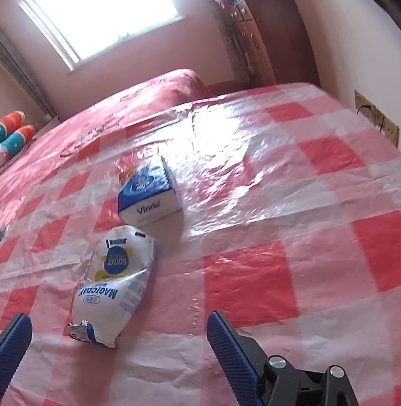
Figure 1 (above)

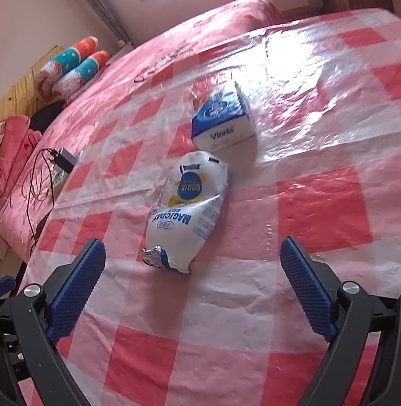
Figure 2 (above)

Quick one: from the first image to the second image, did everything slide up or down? up
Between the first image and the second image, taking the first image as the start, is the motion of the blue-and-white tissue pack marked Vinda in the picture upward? yes
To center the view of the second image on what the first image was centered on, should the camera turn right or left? right
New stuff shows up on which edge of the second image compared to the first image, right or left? left
